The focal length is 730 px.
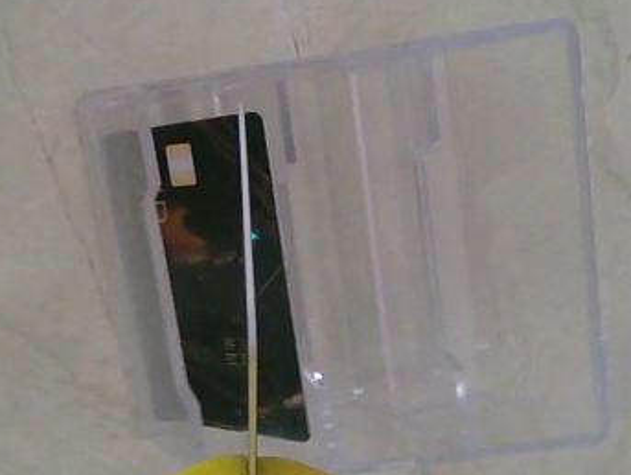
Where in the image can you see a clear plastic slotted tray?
(471, 243)

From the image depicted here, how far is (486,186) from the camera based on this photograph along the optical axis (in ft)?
0.778

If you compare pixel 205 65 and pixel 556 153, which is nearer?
pixel 205 65

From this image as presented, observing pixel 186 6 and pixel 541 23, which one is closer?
pixel 186 6

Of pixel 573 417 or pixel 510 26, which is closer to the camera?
pixel 510 26

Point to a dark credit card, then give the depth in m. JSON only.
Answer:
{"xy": [205, 299], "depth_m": 0.179}

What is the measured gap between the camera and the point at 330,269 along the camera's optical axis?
0.229m

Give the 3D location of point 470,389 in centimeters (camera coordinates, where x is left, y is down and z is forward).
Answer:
(-5.1, 5.0, 24.6)

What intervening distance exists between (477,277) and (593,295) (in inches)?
1.67

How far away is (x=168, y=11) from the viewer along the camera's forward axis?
20.6 centimetres

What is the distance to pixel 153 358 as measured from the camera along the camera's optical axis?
22.0cm

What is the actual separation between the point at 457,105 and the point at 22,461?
0.571ft

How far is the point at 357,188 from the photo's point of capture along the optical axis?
0.227m

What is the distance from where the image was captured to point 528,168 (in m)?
0.239

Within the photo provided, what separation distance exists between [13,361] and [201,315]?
71mm

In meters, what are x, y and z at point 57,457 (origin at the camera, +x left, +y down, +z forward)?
(0.080, 0.068, 0.218)

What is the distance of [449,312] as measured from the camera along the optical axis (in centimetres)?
24.0

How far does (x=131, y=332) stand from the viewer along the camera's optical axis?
0.217 m

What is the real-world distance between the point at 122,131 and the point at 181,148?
4.2 cm
